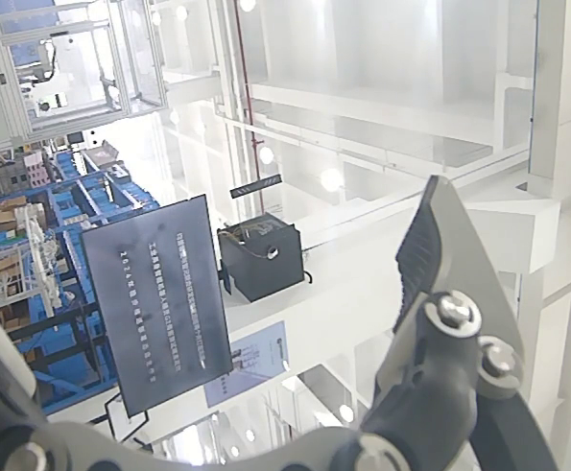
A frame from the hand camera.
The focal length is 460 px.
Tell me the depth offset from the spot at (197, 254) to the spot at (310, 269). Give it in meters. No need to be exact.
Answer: around 1.2 meters
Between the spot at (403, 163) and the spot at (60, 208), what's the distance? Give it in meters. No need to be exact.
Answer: around 3.8 meters
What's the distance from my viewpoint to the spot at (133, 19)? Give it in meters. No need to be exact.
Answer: around 3.0 meters
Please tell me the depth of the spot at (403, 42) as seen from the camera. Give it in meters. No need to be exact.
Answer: around 4.8 meters
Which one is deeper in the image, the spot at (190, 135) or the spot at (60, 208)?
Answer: the spot at (190, 135)
